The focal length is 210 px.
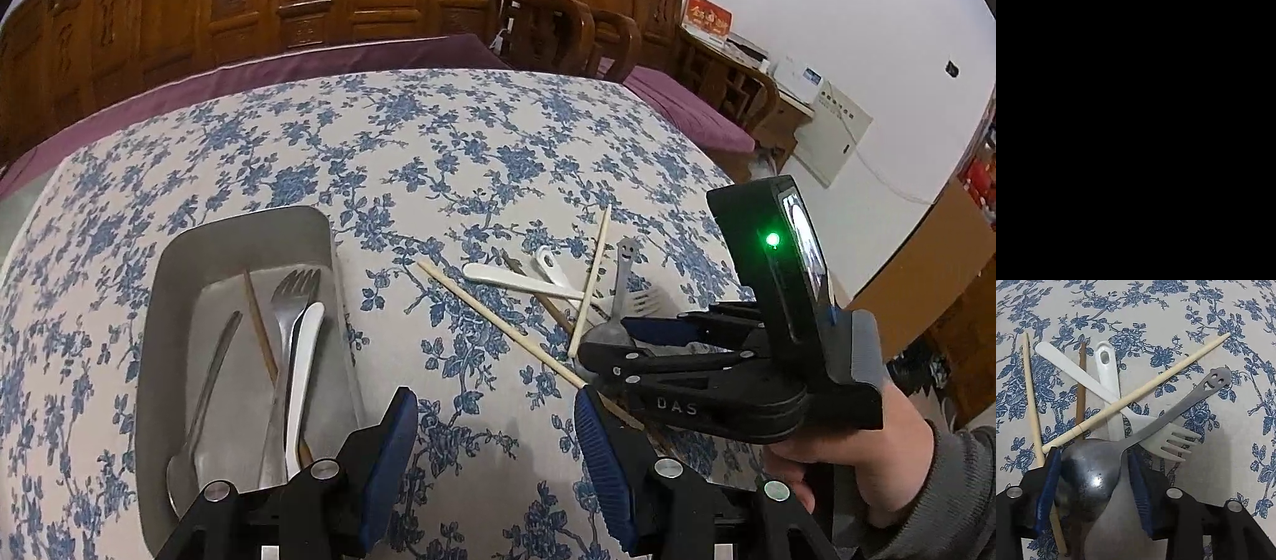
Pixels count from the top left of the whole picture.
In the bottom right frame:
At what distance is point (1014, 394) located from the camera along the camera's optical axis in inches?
5.73

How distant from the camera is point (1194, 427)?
14.4cm

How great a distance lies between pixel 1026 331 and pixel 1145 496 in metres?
0.187

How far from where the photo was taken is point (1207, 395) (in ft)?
0.504

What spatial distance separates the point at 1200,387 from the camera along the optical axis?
15.6 cm

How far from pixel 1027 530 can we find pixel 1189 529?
0.190ft

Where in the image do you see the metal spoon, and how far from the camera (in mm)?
(1092, 472), 114 mm

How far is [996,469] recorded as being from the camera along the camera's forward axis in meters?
0.122

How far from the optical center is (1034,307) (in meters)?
0.187

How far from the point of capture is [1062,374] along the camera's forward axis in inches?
6.08

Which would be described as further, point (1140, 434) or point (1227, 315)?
point (1227, 315)

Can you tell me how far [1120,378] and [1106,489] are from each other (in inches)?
3.25

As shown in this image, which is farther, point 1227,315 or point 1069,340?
point 1227,315

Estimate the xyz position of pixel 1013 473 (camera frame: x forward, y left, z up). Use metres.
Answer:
(0.123, 0.083, -0.040)

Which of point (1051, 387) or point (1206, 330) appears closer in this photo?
point (1051, 387)

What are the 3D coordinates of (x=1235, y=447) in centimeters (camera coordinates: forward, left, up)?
(14.0, -7.4, -2.1)

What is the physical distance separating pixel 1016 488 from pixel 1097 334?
146 millimetres

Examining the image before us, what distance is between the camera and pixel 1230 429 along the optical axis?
14.5 centimetres
